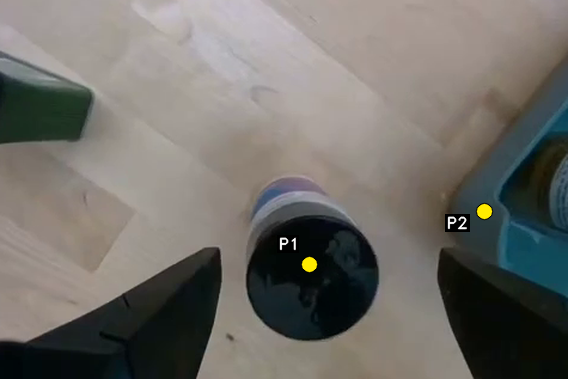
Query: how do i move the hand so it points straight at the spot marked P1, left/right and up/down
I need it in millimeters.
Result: Left: 6 millimetres / down: 6 millimetres
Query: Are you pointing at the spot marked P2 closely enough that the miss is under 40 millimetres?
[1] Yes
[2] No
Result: [2]
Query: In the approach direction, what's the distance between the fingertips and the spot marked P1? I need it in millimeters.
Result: 8 millimetres
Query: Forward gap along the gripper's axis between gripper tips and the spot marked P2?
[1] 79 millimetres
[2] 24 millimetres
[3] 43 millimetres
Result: [1]
